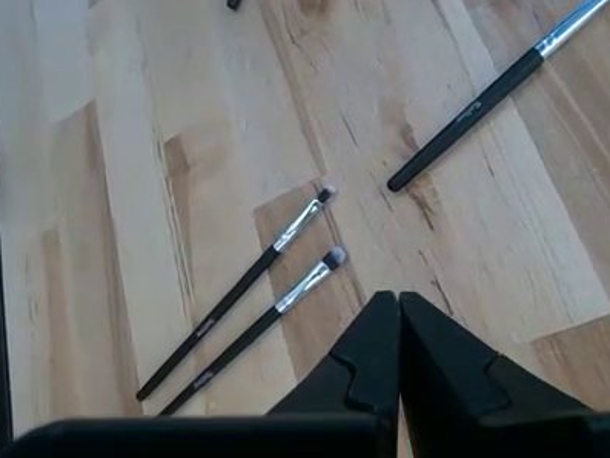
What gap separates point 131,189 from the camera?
0.293 m

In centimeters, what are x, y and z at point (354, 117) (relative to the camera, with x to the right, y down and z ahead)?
(2.4, -5.3, 23.5)

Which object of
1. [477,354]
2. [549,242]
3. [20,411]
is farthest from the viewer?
[20,411]

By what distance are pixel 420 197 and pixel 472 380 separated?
153 mm

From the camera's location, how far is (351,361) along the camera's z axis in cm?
7.1

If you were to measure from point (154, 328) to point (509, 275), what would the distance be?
0.582 ft

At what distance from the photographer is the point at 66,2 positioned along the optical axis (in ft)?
1.186

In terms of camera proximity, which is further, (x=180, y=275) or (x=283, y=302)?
(x=180, y=275)

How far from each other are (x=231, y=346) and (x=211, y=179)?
3.44 inches

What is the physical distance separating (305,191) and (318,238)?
0.025 meters

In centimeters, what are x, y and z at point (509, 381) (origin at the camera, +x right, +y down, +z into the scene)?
(2.7, 2.1, 6.4)

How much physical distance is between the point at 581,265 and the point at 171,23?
0.864 ft

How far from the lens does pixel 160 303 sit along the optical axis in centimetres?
26.6

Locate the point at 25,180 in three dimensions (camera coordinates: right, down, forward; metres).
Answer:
(-0.179, -0.031, 0.339)

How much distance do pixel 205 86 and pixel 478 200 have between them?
0.166 m

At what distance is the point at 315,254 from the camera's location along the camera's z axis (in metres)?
0.229

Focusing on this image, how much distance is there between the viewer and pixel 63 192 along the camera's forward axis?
319 mm

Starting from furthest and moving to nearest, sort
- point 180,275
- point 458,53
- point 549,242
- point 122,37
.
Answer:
point 122,37 → point 180,275 → point 458,53 → point 549,242

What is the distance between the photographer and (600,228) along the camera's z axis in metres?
0.175

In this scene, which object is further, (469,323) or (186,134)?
(186,134)

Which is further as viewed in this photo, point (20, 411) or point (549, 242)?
point (20, 411)

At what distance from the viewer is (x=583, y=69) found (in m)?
0.189

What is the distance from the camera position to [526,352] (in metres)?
0.179
